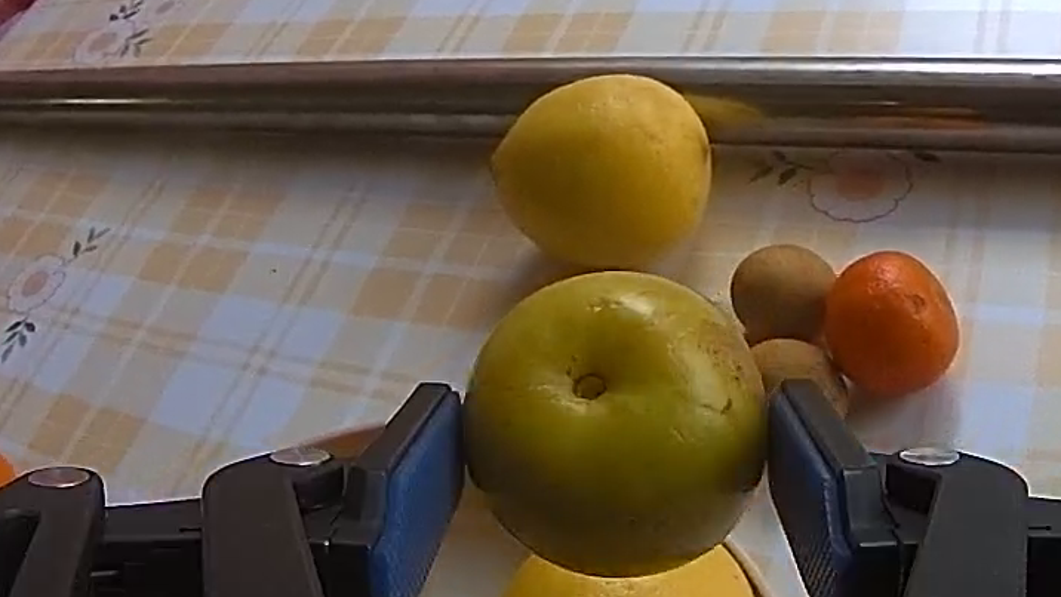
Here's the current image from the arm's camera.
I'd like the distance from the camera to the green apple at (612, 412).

5.2in

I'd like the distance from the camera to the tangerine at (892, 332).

10.1in

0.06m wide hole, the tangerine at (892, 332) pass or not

yes

